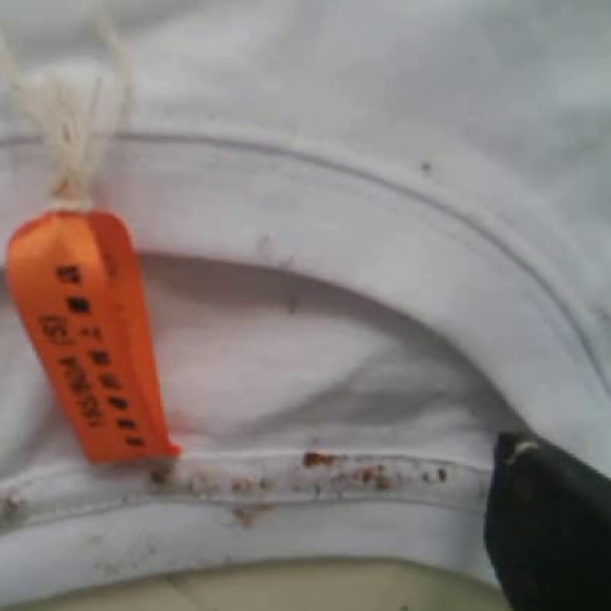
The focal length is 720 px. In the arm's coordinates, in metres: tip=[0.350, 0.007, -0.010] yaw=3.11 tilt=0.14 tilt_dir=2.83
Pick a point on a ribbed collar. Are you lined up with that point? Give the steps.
Ribbed collar: at (326, 193)
Going straight down, the gripper lands at: (207, 448)
Error right in the picture ~ 0.019 m
Error up in the picture ~ 0.045 m
Picture right, in the arm's axes = (cos(yaw), sin(yaw)) = (cos(3.11), sin(3.11)) = (-1.000, 0.032)
Picture up, in the arm's axes = (-sin(yaw), cos(yaw)) = (-0.032, -1.000)
Move = error right * picture right + error up * picture up = 0.019 * (-1.000, 0.032) + 0.045 * (-0.032, -1.000) = (-0.020, -0.044) m
New position = tip + move = (0.350, 0.007) + (-0.020, -0.044) = (0.330, -0.037) m
Length of the move = sqrt((-0.020)**2 + (-0.044)**2) = 0.048 m
Lined up (within 0.02 m)? 0.048 >= 0.02, so no
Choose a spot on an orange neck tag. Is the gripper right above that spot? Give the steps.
Orange neck tag: at (91, 340)
Going straight down, the gripper lands at: (207, 448)
Error right in the picture ~ -0.019 m
Error up in the picture ~ 0.029 m
Picture right, in the arm's axes = (cos(yaw), sin(yaw)) = (cos(3.11), sin(3.11)) = (-1.000, 0.032)
Picture up, in the arm's axes = (-sin(yaw), cos(yaw)) = (-0.032, -1.000)
Move = error right * picture right + error up * picture up = -0.019 * (-1.000, 0.032) + 0.029 * (-0.032, -1.000) = (0.018, -0.030) m
New position = tip + move = (0.350, 0.007) + (0.018, -0.030) = (0.368, -0.023) m
Length of the move = sqrt(0.018**2 + (-0.030)**2) = 0.035 m
Lined up (within 0.02 m)? 0.035 >= 0.02, so no
